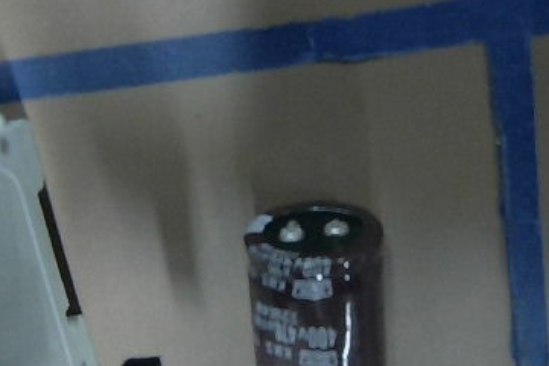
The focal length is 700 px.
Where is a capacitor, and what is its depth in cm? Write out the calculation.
Location: (315, 252)
Endpoints: (254, 336), (381, 333)
Apparent span = √((381 - 254)² + (336 - 333)²) = 127 px
Actual span ≈ 2.7 cm
Depth = focal length × actual span / apparent span = 700 × 2.7 / 127 = 14.9 cm
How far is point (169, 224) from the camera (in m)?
0.172
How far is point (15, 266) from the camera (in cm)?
15.2
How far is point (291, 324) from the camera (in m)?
0.144
